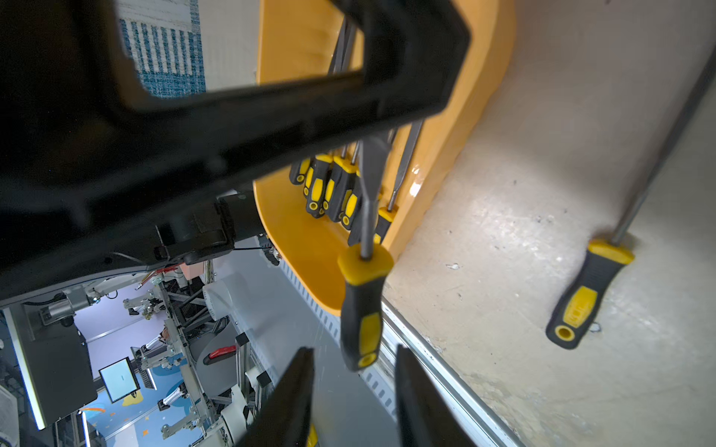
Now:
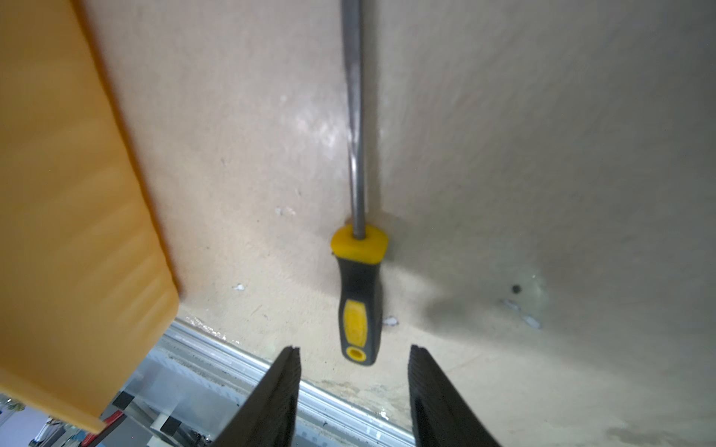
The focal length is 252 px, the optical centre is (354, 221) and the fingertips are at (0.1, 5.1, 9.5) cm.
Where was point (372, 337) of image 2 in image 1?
[587, 324]
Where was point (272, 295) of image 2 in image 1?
[480, 279]
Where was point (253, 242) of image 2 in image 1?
[497, 236]
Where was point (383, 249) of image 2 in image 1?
[628, 260]
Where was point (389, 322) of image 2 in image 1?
[592, 327]
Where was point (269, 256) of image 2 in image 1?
[503, 248]
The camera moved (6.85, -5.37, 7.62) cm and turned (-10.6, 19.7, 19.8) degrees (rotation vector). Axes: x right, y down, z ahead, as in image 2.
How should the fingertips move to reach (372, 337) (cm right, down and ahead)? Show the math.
In image 1: (587, 324)
Lens distortion: small
Corrected for the turn = (587, 324) rotated by (10.6, -19.7, -19.8) degrees = (467, 206)
Shift in y = 206 - 337 = -131 px
Pixels from centre = 206 - 221 = -15 px
Depth = (focal length * move down - pixels from centre * move ahead) / shift = (252 * (-5.37) - (-15) * 7.62) / (-131) = (-1353.24 - (-114.3)) / (-131) = -1238.94 / (-131) = 9.5 cm
Right of the camera ~ 0.7 cm
Down from the camera ~ 4.1 cm
Offset = (right, down, depth) - fingertips = (0.7, 4.1, 9.5) - (0.1, 5.1, 9.5) = (0.6, -1.0, 0.0) cm
Between the fingers? yes
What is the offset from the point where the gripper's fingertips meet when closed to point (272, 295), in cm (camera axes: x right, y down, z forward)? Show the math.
In image 1: (480, 279)
Lens distortion: small
Corrected for the turn = (480, 279) rotated by (10.6, -19.7, -19.8) degrees = (388, 202)
Shift in x = 388 - 272 = 116 px
Pixels from centre = 388 - 354 = 34 px
Depth = (focal length * move right - pixels from centre * move ahead) / shift = (252 * 6.85 - 34 * 7.62) / 116 = (1726.2 - 259.08) / 116 = 1467.12 / 116 = 12.6 cm
Right of the camera ~ -4.1 cm
Down from the camera ~ 3.5 cm
Offset = (right, down, depth) - fingertips = (-4.1, 3.5, 12.6) - (0.1, 5.1, 9.5) = (-4.2, -1.6, 3.1) cm
Between the fingers? no
